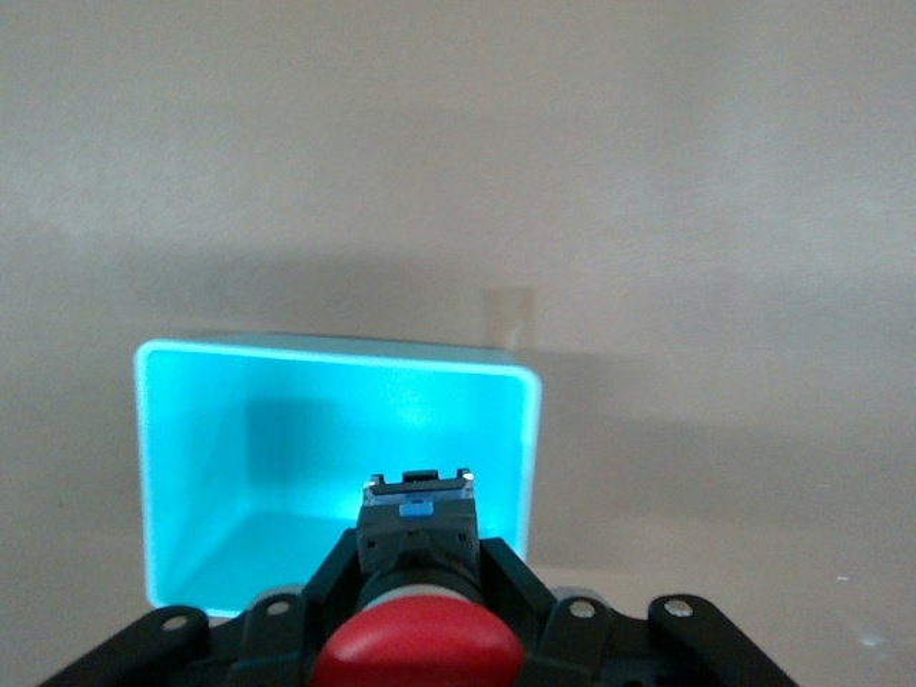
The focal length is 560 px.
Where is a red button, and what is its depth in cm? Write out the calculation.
Position in the image: (417, 651)
Opposite edges: (329, 639), (515, 639)
Size in the image = 515 - 329 = 186 px
True size ≈ 3.4 cm
Depth = focal length × true size / size in the image = 560 × 3.4 / 186 = 10.2 cm
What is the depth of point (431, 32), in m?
0.235
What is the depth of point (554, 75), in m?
0.236
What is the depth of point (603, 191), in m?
0.244
